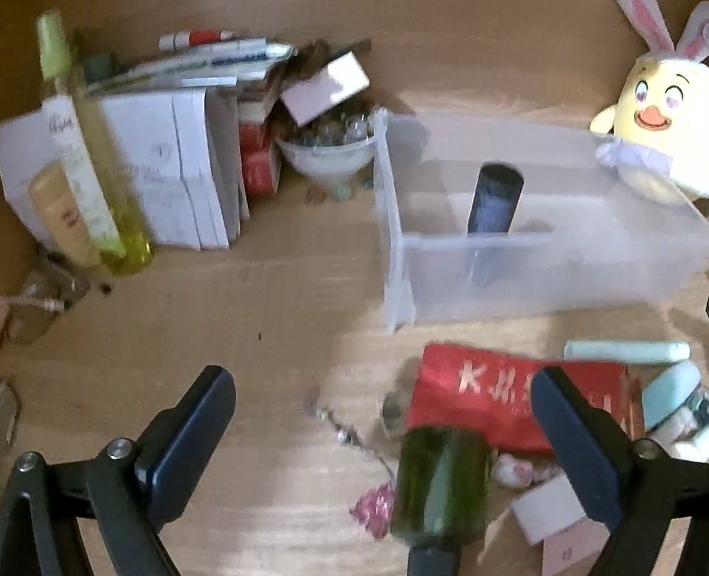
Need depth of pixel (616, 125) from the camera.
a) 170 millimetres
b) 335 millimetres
b)
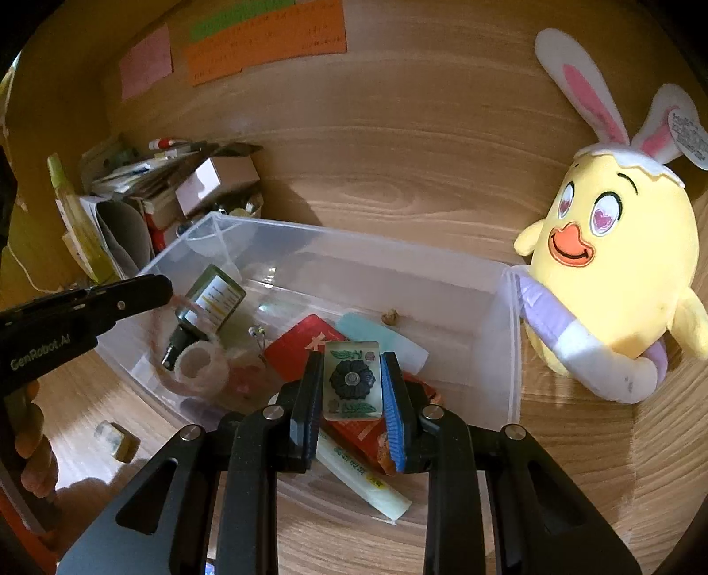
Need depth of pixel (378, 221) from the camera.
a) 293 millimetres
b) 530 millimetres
a)
